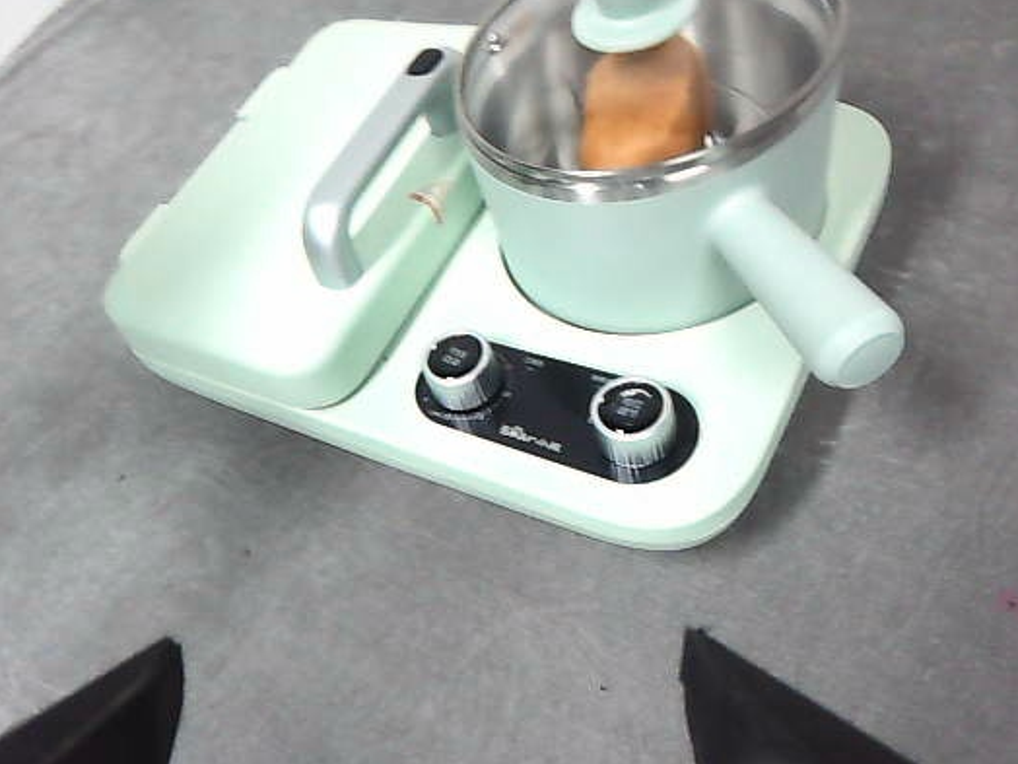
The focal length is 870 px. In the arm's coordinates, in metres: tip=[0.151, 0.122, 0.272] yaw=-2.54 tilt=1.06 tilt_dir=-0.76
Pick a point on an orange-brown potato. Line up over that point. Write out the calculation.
Orange-brown potato: pixel (644, 105)
Where the gripper would land: below the image
Gap right in the image: about 0.052 m
Gap up in the image: about 0.280 m
Image right, in the arm's axes = (cos(yaw), sin(yaw)) = (cos(-2.54), sin(-2.54)) = (-0.824, -0.566)
Image up, in the arm's axes = (-sin(yaw), cos(yaw)) = (0.566, -0.824)
Move = gap right * image right + gap up * image up = 0.052 * (-0.824, -0.566) + 0.280 * (0.566, -0.824) = (0.116, -0.260) m
New position = tip + move = (0.151, 0.122) + (0.116, -0.260) = (0.267, -0.138) m
Length of the move = sqrt(0.116^2 + (-0.260)^2) = 0.285 m
Lined up before the move (within 0.02 m)? 0.285 >= 0.02, so no
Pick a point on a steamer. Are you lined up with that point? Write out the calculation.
Steamer: pixel (649, 245)
Where the gripper would land: below the image
Gap right in the image: about 0.043 m
Gap up in the image: about 0.229 m
Image right, in the arm's axes = (cos(yaw), sin(yaw)) = (cos(-2.54), sin(-2.54)) = (-0.824, -0.566)
Image up, in the arm's axes = (-sin(yaw), cos(yaw)) = (0.566, -0.824)
Move = gap right * image right + gap up * image up = 0.043 * (-0.824, -0.566) + 0.229 * (0.566, -0.824) = (0.094, -0.213) m
New position = tip + move = (0.151, 0.122) + (0.094, -0.213) = (0.245, -0.091) m
Length of the move = sqrt(0.094^2 + (-0.213)^2) = 0.233 m
Lined up (within 0.02 m)? 0.233 >= 0.02, so no
